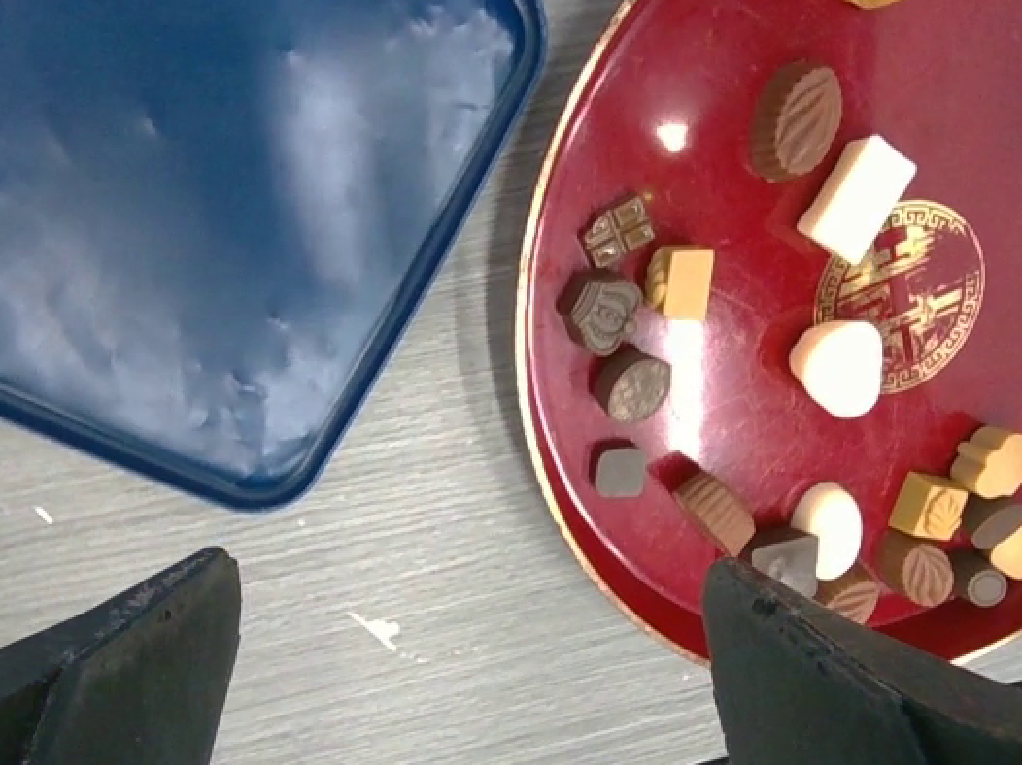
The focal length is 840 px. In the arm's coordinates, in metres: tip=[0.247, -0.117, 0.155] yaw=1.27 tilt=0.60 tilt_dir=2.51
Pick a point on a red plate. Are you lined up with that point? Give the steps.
Red plate: pixel (999, 82)
Spot straight below the gripper: (381, 392)
Gap right in the picture ≈ 0.216 m
Gap up in the picture ≈ 0.100 m
Picture right, in the arm's axes = (cos(yaw), sin(yaw)) = (cos(1.27), sin(1.27)) = (0.296, 0.955)
Picture up, in the arm's axes = (-sin(yaw), cos(yaw)) = (-0.955, 0.296)
Move = gap right * picture right + gap up * picture up = 0.216 * (0.296, 0.955) + 0.100 * (-0.955, 0.296) = (-0.032, 0.236) m
New position = tip + move = (0.247, -0.117) + (-0.032, 0.236) = (0.215, 0.119) m
Distance to move = sqrt((-0.032)^2 + 0.236^2) = 0.238 m
Lined up (within 0.02 m)? 0.238 >= 0.02, so no
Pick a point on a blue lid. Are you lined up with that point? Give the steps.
Blue lid: pixel (102, 202)
Spot straight below the gripper: (381, 392)
Gap right in the picture ≈ -0.080 m
Gap up in the picture ≈ 0.062 m
Picture right, in the arm's axes = (cos(yaw), sin(yaw)) = (cos(1.27), sin(1.27)) = (0.296, 0.955)
Picture up, in the arm's axes = (-sin(yaw), cos(yaw)) = (-0.955, 0.296)
Move = gap right * picture right + gap up * picture up = -0.080 * (0.296, 0.955) + 0.062 * (-0.955, 0.296) = (-0.083, -0.058) m
New position = tip + move = (0.247, -0.117) + (-0.083, -0.058) = (0.164, -0.175) m
Distance to move = sqrt((-0.083)^2 + (-0.058)^2) = 0.101 m
Lined up (within 0.02 m)? 0.101 >= 0.02, so no
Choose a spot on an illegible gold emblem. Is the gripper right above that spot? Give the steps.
Illegible gold emblem: pixel (914, 290)
Spot straight below the gripper: (381, 392)
Gap right in the picture ≈ 0.196 m
Gap up in the picture ≈ 0.030 m
Picture right, in the arm's axes = (cos(yaw), sin(yaw)) = (cos(1.27), sin(1.27)) = (0.296, 0.955)
Picture up, in the arm's axes = (-sin(yaw), cos(yaw)) = (-0.955, 0.296)
Move = gap right * picture right + gap up * picture up = 0.196 * (0.296, 0.955) + 0.030 * (-0.955, 0.296) = (0.029, 0.196) m
New position = tip + move = (0.247, -0.117) + (0.029, 0.196) = (0.276, 0.079) m
Distance to move = sqrt(0.029^2 + 0.196^2) = 0.198 m
Lined up (within 0.02 m)? 0.198 >= 0.02, so no
